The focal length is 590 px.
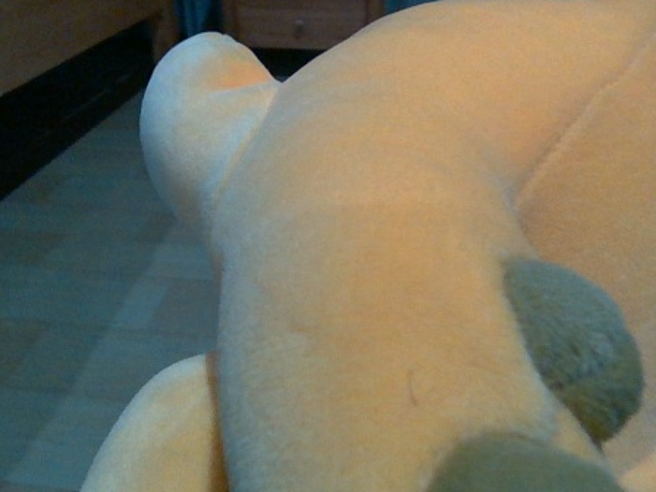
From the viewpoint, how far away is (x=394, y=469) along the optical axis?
0.219ft

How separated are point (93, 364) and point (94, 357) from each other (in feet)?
0.043

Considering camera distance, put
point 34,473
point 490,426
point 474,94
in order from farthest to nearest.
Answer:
point 34,473 → point 474,94 → point 490,426

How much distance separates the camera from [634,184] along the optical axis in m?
0.116

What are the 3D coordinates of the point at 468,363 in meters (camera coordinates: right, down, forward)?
(0.017, 0.014, 0.070)

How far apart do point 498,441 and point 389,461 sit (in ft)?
0.042

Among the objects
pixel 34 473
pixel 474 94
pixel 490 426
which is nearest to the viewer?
pixel 490 426

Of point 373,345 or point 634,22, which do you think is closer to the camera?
point 373,345

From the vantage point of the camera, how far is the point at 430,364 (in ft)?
0.229

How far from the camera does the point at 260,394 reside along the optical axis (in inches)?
3.02

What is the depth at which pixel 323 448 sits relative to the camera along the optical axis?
70 millimetres

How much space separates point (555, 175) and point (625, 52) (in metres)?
0.039

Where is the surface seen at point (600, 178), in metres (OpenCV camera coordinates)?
(0.054, -0.014, 0.115)

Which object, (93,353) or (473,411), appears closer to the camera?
(473,411)

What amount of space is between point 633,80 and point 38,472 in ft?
2.478

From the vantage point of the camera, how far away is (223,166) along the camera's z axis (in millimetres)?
113

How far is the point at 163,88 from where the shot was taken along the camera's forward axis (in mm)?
153

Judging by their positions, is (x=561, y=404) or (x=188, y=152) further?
(x=188, y=152)

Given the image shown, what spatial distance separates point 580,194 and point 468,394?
2.42 inches

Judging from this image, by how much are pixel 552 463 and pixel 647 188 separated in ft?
0.239

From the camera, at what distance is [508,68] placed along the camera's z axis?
117 mm

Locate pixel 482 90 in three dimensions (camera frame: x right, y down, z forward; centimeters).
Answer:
(3.0, -3.1, 11.2)

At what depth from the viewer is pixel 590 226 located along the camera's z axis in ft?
0.371
